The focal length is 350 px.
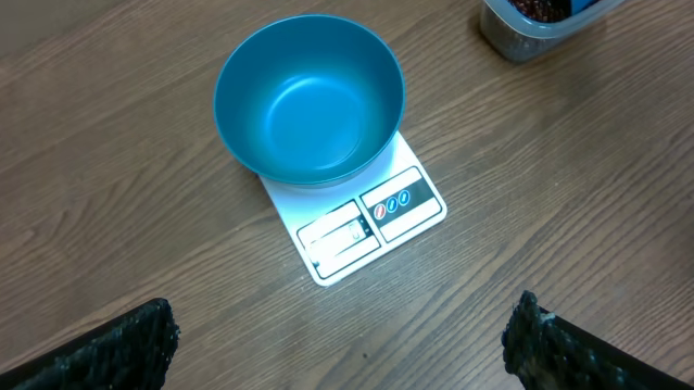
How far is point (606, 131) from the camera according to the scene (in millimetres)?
387

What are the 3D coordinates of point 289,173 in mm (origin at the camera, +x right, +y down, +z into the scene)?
(-57, -21, 349)

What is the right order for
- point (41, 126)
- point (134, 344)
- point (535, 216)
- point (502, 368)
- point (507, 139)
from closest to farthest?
point (134, 344) < point (502, 368) < point (535, 216) < point (507, 139) < point (41, 126)

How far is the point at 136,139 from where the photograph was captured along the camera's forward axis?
415 millimetres

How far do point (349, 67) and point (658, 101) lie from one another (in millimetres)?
355

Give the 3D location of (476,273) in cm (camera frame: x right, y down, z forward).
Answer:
(12.9, 7.8, 35.0)

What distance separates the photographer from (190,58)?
447 mm

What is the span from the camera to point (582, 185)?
37.1 cm

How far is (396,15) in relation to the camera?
1.479 feet

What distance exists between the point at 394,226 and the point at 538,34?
24.3 cm

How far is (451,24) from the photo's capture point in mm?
442

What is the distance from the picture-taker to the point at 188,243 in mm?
373

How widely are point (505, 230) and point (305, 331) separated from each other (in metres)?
0.225

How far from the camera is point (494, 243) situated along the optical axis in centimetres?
35.7

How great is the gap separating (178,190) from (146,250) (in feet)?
0.234

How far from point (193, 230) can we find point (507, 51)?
16.04 inches

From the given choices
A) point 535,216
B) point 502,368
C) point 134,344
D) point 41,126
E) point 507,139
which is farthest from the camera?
point 41,126

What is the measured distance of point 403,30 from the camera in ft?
1.454

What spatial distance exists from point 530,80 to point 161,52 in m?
0.460

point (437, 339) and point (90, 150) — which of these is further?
point (90, 150)

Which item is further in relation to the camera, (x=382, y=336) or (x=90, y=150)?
(x=90, y=150)

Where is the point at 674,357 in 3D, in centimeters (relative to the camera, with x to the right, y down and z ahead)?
(30.0, 14.9, 31.9)

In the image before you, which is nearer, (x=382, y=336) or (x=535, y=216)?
(x=382, y=336)
